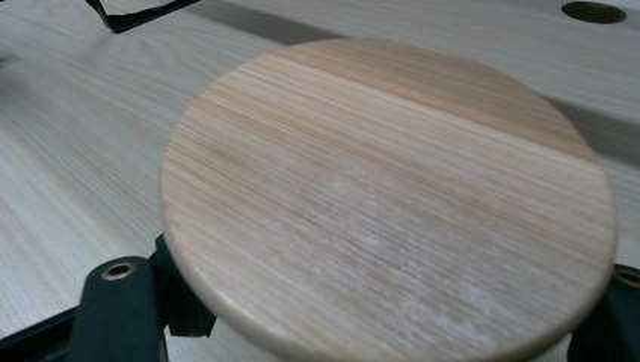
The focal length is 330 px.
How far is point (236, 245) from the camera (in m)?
0.062
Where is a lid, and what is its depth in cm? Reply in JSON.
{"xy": [385, 204], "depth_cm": 6.7}
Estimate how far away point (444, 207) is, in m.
0.067
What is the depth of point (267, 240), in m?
0.062
